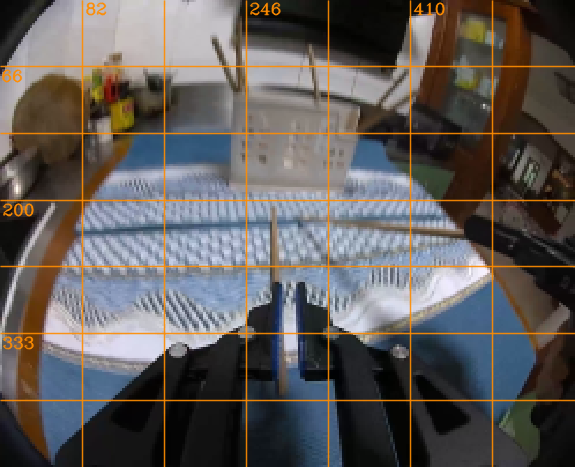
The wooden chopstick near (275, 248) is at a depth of 25.2 centimeters.
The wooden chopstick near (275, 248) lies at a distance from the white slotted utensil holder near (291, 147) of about 14.4 centimeters.
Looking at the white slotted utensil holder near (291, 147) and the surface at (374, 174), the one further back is the surface at (374, 174).
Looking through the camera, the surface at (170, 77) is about 65.8 centimeters away.
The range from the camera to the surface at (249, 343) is 7.5 centimeters.
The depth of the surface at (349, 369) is 5.9 centimeters.
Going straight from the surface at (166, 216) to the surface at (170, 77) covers 81.3 centimeters.
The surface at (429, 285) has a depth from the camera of 24.9 centimeters.
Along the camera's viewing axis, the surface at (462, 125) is 93.0 centimeters out.
